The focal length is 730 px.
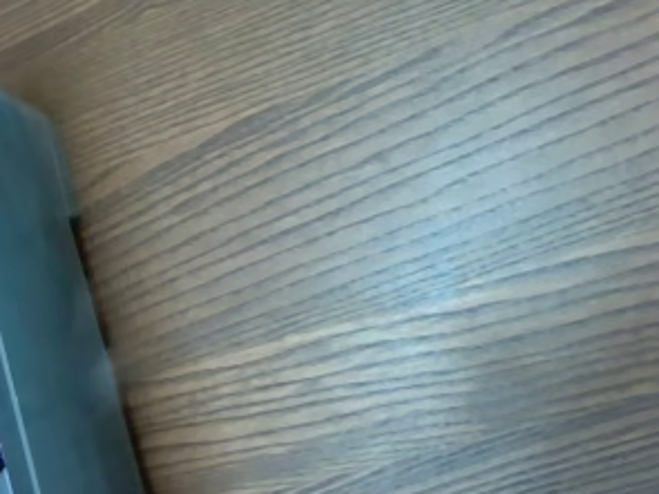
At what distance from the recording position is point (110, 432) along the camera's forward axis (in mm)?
371

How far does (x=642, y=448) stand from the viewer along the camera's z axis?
337 millimetres

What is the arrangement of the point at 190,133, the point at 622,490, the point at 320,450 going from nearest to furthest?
the point at 622,490 < the point at 320,450 < the point at 190,133

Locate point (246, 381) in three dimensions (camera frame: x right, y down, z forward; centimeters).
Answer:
(-4.3, 6.9, 38.7)

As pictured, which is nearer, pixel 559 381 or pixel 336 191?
pixel 559 381

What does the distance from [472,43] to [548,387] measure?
17.3 centimetres

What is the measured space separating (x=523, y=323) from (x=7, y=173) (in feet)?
0.85

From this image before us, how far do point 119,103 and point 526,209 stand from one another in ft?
0.77

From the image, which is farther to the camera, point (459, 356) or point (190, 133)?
point (190, 133)

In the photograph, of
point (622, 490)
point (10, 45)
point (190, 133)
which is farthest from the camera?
point (10, 45)

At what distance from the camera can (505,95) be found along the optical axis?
1.172 feet

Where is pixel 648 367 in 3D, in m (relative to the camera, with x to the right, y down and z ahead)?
(0.147, 0.055, 0.337)

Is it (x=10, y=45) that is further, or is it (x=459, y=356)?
(x=10, y=45)

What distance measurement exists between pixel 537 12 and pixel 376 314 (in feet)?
0.56

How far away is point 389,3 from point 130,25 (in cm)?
15.3

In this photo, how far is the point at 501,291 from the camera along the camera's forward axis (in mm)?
355

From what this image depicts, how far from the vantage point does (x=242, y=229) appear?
1.283ft

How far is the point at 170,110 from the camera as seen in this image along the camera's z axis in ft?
1.33

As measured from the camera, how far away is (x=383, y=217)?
371 mm

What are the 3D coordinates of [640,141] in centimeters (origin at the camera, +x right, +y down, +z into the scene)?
(14.8, -5.0, 34.0)

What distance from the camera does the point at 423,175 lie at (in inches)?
14.44

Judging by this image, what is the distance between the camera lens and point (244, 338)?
0.39 m

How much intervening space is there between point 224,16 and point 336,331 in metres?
0.18
